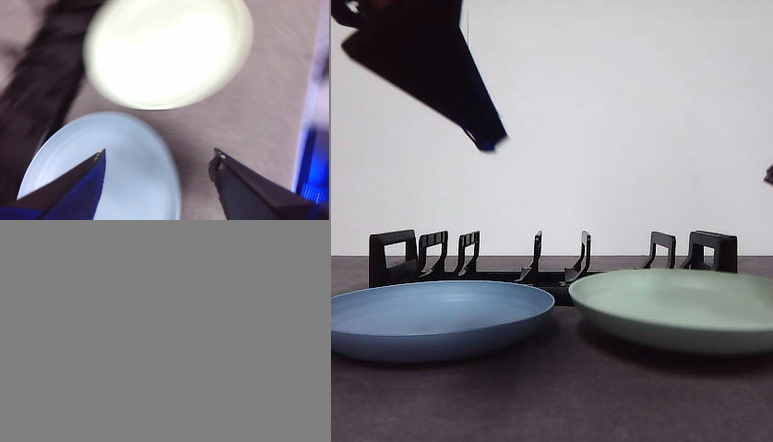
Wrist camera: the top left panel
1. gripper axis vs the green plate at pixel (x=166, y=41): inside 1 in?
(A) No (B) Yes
(A) No
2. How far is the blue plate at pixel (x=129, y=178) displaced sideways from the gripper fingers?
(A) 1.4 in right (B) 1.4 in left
(B) 1.4 in left
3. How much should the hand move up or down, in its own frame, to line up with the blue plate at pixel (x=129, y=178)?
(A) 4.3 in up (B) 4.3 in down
(B) 4.3 in down
